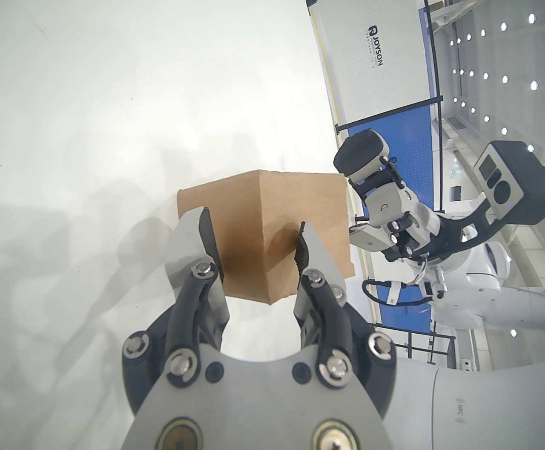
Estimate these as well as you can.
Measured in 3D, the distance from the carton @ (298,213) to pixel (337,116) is 120.5 inches.
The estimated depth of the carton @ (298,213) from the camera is 5.3 inches.
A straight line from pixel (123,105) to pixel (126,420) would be 8.3 inches long.
